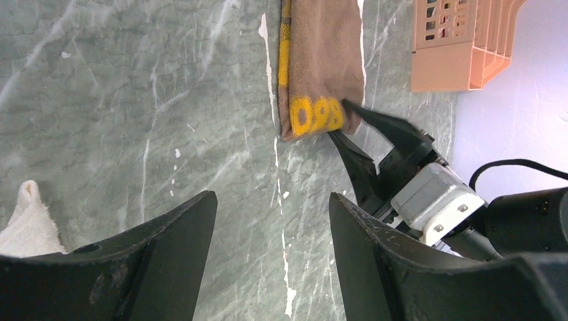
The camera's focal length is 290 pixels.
I need to know: is the spot at 84,20 nearer the camera than the spot at 195,193 is? Reply YES or NO. YES
Guess how far the spot at 132,223 is from the lens. Estimated at 201 mm.
I'd like the distance from the camera to the spot at 67,45. About 164 mm from the camera.
Seen from the camera, which is farther off, the spot at 467,166 or the spot at 326,204? It's the spot at 467,166.
What's the z-distance of the spot at 75,96 from the camera? 169 mm or so.
Tell me the distance between the spot at 132,223 and the spot at 326,204. Around 227 mm, point to point.
Could you tell me how far apart the spot at 195,193 and the spot at 467,166 really are? Close to 754 mm.
